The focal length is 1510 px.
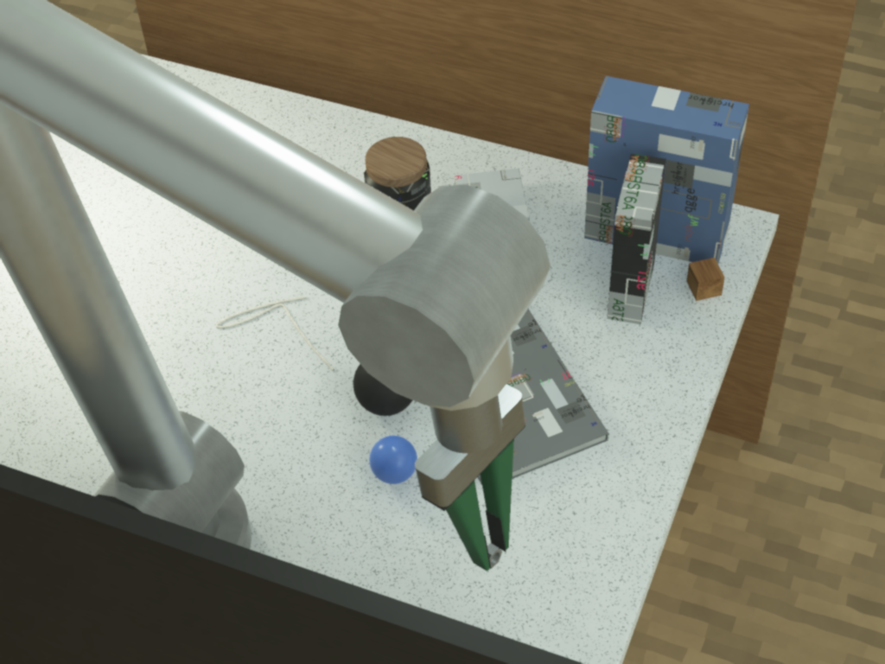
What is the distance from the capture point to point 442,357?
92.7 cm

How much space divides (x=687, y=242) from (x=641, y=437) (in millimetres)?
250

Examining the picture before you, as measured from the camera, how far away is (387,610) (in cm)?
115.4

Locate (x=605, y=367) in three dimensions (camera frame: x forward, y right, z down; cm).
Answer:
(159.6, 17.2, 3.8)

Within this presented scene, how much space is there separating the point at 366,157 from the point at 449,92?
23.95 inches

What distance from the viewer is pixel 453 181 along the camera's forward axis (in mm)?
1779

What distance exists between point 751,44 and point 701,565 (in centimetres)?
87.5

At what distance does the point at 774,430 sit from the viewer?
8.392ft

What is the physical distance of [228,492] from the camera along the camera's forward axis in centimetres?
140.8

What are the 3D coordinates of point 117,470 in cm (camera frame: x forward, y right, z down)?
(133.5, -28.8, 12.3)

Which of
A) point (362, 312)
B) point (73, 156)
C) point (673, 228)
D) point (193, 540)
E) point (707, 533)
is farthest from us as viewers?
point (707, 533)

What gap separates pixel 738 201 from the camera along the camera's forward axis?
214.1 cm

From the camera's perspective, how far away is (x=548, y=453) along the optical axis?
1.513 m

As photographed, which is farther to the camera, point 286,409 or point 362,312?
point 286,409

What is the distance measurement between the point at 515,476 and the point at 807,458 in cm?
114.4

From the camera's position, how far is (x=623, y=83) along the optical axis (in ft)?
5.209

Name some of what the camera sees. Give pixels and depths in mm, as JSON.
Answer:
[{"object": "cube", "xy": [705, 278], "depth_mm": 1630}, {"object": "ball", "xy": [392, 459], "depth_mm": 1477}]

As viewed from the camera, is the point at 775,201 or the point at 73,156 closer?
the point at 73,156
